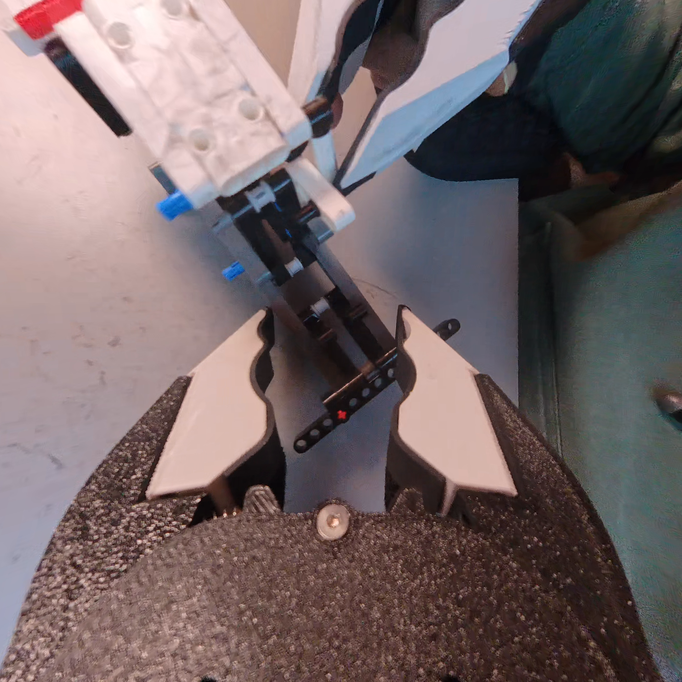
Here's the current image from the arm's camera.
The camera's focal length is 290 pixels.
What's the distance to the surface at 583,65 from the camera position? 7.9 inches
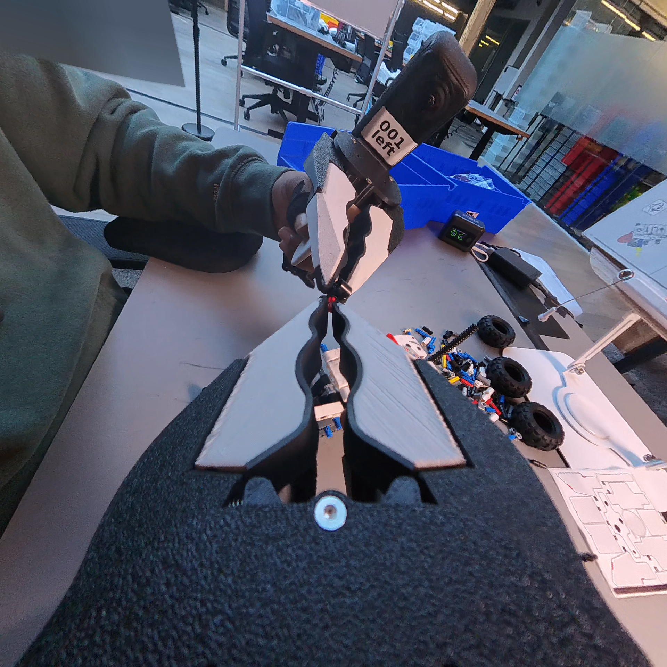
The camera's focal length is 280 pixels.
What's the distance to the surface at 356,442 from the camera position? 2.8 inches
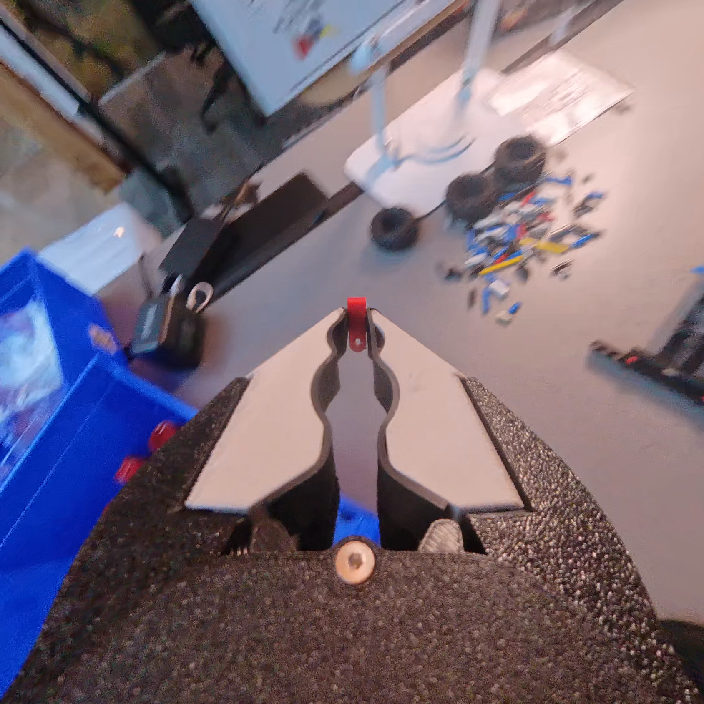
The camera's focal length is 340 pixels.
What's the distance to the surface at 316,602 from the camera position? 1.9 inches
